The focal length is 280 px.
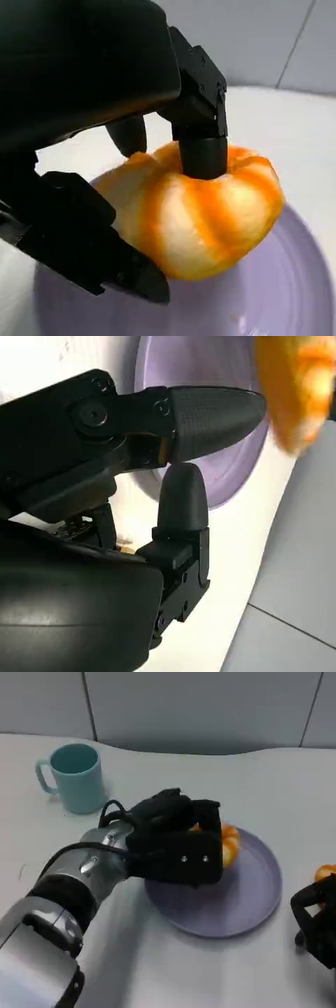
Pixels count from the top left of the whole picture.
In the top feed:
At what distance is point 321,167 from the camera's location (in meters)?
0.298

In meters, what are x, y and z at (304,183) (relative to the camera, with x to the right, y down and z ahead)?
(0.143, 0.016, 0.279)

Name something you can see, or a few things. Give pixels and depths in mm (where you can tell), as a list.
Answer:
- bread (202, 212)
- plate (287, 297): 190 mm

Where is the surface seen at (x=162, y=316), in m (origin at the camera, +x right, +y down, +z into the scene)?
(-0.003, 0.097, 0.178)

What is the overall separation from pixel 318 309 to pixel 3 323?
205mm

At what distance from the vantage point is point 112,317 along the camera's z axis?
0.177 metres

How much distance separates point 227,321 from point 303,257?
0.262 ft

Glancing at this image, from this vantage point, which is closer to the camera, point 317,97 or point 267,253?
point 267,253

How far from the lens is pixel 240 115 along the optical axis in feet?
1.168

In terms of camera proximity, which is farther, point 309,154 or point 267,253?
point 309,154

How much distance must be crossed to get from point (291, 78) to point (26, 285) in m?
0.396

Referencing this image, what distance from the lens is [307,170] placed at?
11.55 inches

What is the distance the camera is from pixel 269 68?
376 millimetres

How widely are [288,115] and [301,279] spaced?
9.37 inches

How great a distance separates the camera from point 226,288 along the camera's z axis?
19.4 centimetres

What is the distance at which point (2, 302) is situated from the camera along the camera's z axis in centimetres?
18.2

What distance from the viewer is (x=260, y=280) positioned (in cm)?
19.8

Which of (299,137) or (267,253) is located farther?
(299,137)
